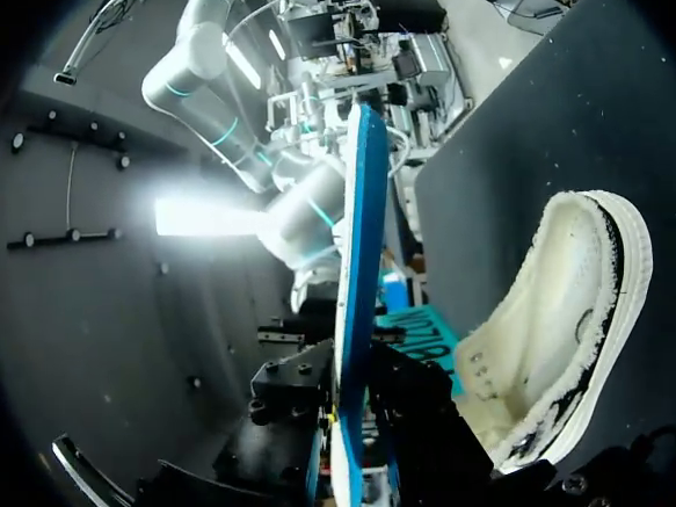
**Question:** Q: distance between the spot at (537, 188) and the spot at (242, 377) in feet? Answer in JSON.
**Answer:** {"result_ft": 14.4}

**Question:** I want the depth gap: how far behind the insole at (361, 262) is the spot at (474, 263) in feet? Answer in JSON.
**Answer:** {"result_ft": 0.8}

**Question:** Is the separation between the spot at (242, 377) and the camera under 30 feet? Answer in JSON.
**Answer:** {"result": true}

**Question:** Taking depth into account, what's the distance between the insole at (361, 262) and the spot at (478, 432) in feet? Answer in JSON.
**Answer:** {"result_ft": 0.6}

